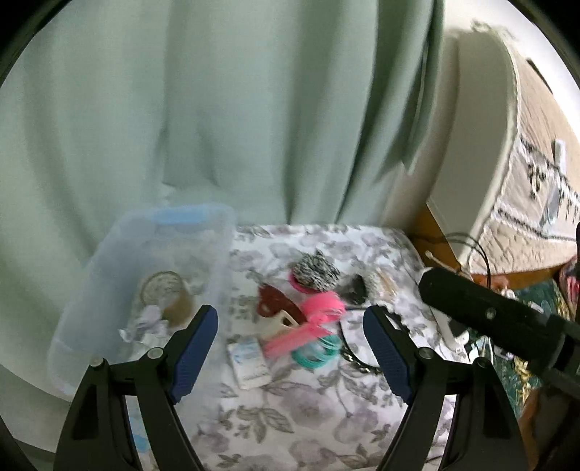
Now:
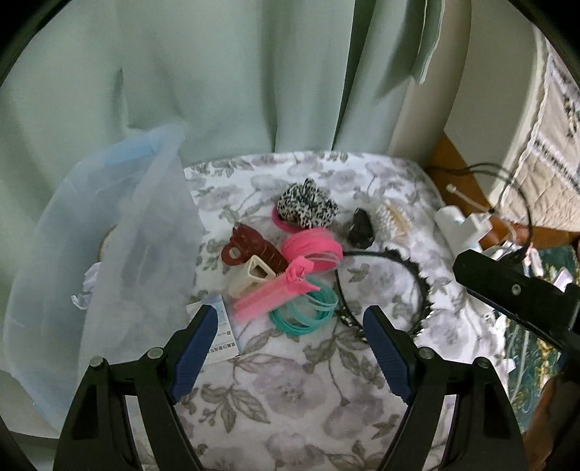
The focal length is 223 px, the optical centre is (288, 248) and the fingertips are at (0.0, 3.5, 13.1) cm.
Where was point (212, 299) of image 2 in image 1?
[247, 342]
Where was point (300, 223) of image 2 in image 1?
[314, 287]
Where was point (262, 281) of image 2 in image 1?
[289, 329]
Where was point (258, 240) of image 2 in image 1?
[281, 298]
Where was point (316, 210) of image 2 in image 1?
[324, 276]
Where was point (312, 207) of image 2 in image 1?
[321, 273]
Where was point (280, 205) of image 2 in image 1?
[296, 271]
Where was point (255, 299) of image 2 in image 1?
[281, 341]
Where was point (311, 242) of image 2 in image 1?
[324, 302]
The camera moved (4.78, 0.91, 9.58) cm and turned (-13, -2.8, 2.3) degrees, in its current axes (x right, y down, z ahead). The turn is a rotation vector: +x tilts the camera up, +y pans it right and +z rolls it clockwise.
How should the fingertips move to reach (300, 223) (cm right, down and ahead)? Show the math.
In image 1: (314, 287)
Lens distortion: small
Corrected for the turn = (314, 287) rotated by (13, 2.8, -2.3) degrees = (325, 235)
Shift in x = 325 - 300 = 25 px
Pixels from centre = 325 - 288 = 37 px
Depth = (focal length · move right - pixels from centre · move ahead) / shift = (223 · 4.78 - 37 · 9.58) / 25 = (1065.94 - 354.46) / 25 = 711.48 / 25 = 28.5 cm
Right of the camera = (x - centre x) · depth / focal length = (300 - 288) · 28.5 / 223 = 1.5 cm
Down from the camera = (y - centre y) · depth / focal length = (223 - 248) · 28.5 / 223 = -3.2 cm
Offset = (right, down, depth) - fingertips = (1.5, -3.2, 28.5) - (0.0, 3.5, 13.1) = (1.5, -6.7, 15.4) cm
Between the fingers? no
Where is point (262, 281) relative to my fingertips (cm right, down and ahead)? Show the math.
In image 1: (289, 329)
Lens distortion: small
Corrected for the turn = (289, 329) rotated by (13, 2.8, -2.3) degrees = (302, 275)
Shift in x = 302 - 262 = 40 px
Pixels from centre = 302 - 288 = 14 px
Depth = (focal length · move right - pixels from centre · move ahead) / shift = (223 · 4.78 - 14 · 9.58) / 40 = (1065.94 - 134.12) / 40 = 931.82 / 40 = 23.3 cm
Right of the camera = (x - centre x) · depth / focal length = (262 - 288) · 23.3 / 223 = -2.7 cm
Down from the camera = (y - centre y) · depth / focal length = (281 - 248) · 23.3 / 223 = 3.4 cm
Offset = (right, down, depth) - fingertips = (-2.7, 3.4, 23.3) - (0.0, 3.5, 13.1) = (-2.7, -0.1, 10.2) cm
Between the fingers? no
